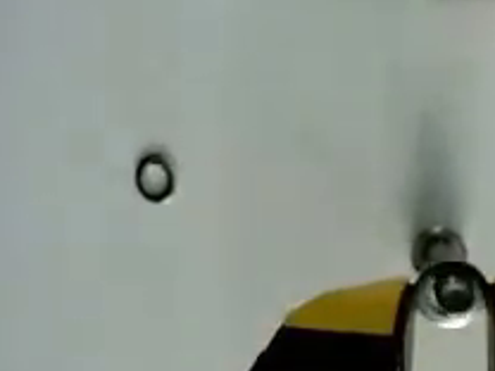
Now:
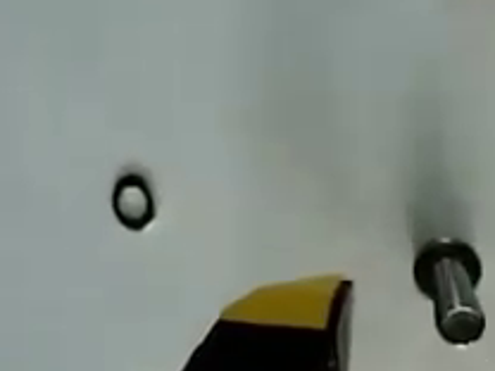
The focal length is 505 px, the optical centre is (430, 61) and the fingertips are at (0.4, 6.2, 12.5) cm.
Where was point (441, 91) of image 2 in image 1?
[433, 101]
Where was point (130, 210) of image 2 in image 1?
[151, 185]
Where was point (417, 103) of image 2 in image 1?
[411, 110]
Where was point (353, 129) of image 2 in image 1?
[358, 130]
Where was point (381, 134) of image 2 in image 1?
[383, 136]
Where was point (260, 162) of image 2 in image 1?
[272, 152]
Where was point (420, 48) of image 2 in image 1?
[415, 62]
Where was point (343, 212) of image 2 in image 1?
[344, 201]
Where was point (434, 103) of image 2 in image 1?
[426, 111]
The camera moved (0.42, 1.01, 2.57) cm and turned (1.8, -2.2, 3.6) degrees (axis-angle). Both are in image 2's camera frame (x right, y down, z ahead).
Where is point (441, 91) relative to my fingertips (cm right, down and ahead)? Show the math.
Same point in image 1: (433, 101)
Lens distortion: small
Corrected for the turn = (433, 101) rotated by (-1.8, 2.2, -3.6) degrees = (455, 116)
Disparity in y = 116 - 91 = 25 px
Pixels from centre = 116 - 61 = 55 px
Depth = (focal length * move down - pixels from centre * move ahead) / disparity = (505 * 1.01 - 55 * 2.57) / 25 = (510.05 - 141.35) / 25 = 368.7 / 25 = 14.7 cm
Right of the camera = (x - centre x) * depth / focal length = (441 - 430) * 14.7 / 505 = 0.3 cm
Down from the camera = (y - centre y) * depth / focal length = (91 - 61) * 14.7 / 505 = 0.9 cm
Offset = (right, down, depth) - fingertips = (0.3, 0.9, 14.7) - (0.4, 6.2, 12.5) = (-0.1, -5.3, 2.2) cm
Is that point where the fingertips would close? no
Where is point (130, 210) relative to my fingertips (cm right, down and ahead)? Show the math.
Same point in image 1: (151, 185)
Lens distortion: too large to triangulate
Depth: about 14.2 cm
Right of the camera: about -10.0 cm
Down from the camera: about 5.0 cm
Offset = (right, down, depth) - fingertips = (-10.0, 5.0, 14.2) - (0.4, 6.2, 12.5) = (-10.4, -1.2, 1.7) cm
Is that point where the fingertips would close? no
